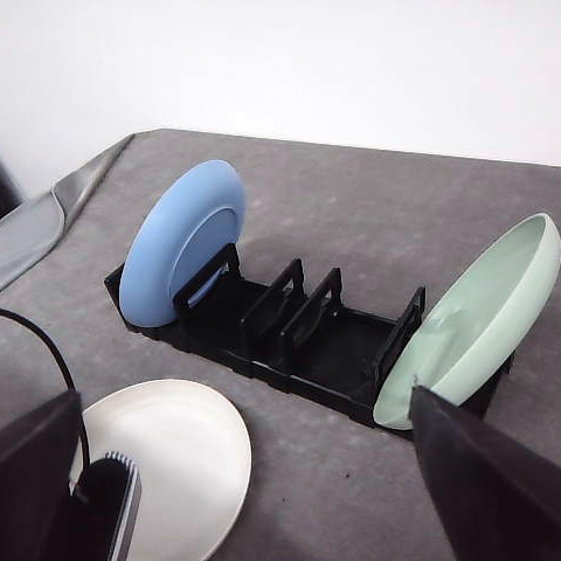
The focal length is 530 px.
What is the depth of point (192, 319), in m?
0.588
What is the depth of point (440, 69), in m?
0.733
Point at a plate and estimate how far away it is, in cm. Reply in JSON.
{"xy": [429, 362], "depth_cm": 47.6}
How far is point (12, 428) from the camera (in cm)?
10.3
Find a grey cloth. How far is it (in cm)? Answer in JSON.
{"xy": [397, 219], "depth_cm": 70.2}
